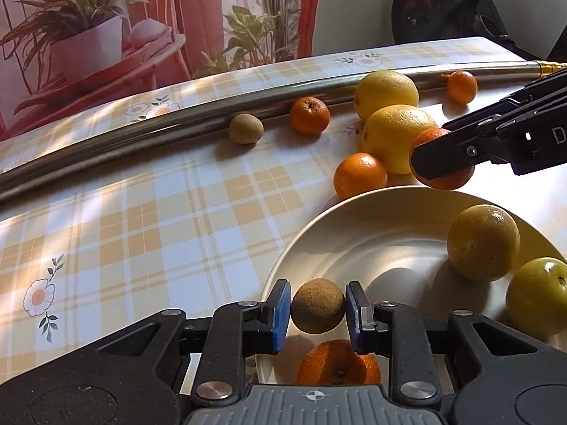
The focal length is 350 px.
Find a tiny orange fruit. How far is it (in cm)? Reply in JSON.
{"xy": [308, 113], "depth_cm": 28.8}
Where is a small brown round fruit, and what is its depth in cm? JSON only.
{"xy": [318, 303], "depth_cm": 13.9}
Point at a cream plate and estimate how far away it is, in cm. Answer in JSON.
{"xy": [382, 239], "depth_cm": 21.5}
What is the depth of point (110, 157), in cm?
26.3
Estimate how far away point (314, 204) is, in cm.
24.6
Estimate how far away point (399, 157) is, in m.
0.243
